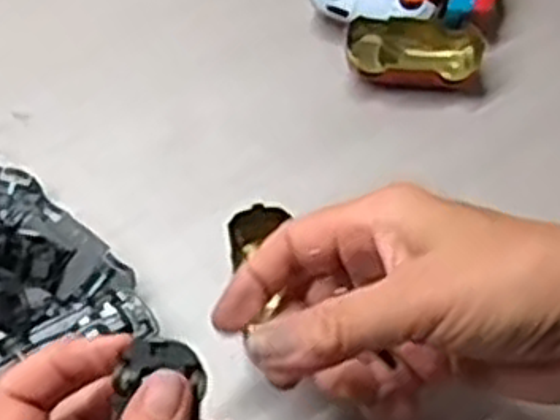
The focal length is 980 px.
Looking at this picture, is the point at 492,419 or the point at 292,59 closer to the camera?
the point at 492,419

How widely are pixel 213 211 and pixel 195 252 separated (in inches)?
0.88

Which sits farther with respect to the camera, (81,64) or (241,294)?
(81,64)

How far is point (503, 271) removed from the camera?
11.91 inches

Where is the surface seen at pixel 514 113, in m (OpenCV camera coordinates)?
(0.115, -0.047, 0.473)

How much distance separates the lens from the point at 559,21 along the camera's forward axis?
48.6 centimetres

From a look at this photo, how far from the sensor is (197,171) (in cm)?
45.8

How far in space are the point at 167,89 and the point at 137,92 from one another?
0.015 metres

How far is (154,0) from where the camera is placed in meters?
0.509

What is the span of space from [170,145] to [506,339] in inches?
8.60

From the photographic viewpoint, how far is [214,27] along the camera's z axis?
0.500m

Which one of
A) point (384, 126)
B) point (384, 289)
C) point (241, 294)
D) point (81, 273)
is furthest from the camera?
point (384, 126)

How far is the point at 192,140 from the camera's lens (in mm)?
469

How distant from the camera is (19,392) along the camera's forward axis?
1.054 feet

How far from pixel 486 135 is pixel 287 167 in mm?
100

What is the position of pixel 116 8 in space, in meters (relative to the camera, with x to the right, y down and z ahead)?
(-0.083, -0.103, 0.508)

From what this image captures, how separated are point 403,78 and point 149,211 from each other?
0.135 m

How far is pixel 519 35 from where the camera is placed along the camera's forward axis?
0.480m

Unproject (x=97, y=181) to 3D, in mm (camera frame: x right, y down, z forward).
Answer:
(-84, -13, 455)

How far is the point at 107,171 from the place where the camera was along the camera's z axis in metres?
0.458

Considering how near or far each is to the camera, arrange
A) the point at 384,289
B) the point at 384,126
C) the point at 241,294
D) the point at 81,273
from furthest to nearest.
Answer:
the point at 384,126, the point at 81,273, the point at 241,294, the point at 384,289

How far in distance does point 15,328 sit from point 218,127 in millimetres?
140

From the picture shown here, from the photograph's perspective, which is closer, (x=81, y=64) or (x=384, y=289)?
(x=384, y=289)
